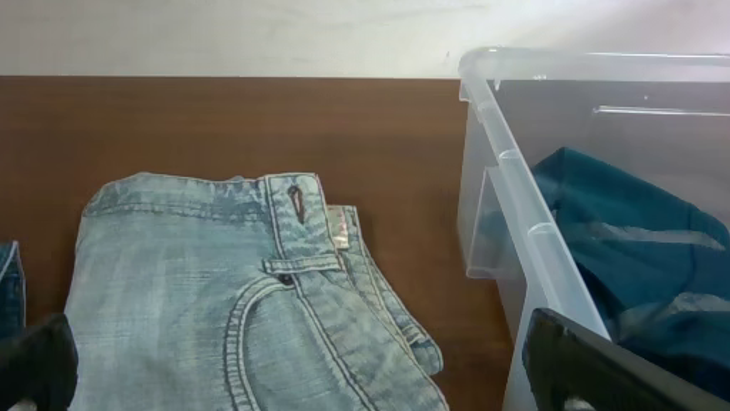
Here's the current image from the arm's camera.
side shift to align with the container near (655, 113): right: 24.5 centimetres
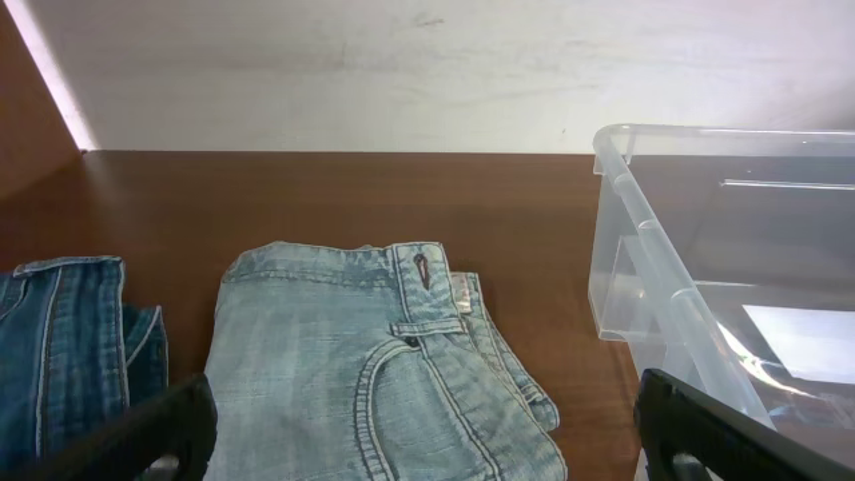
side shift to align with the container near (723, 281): right: 25.0 centimetres
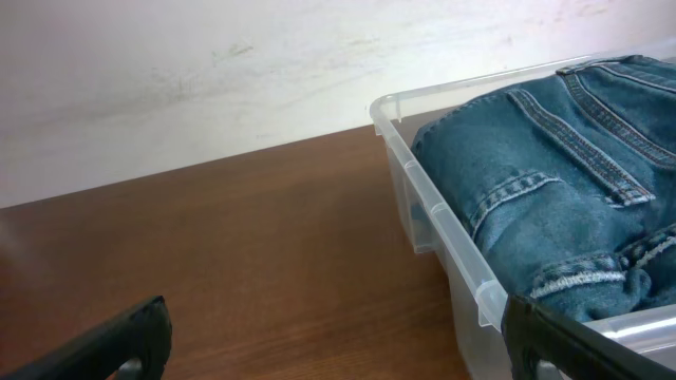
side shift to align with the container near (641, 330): right: 10.0 centimetres
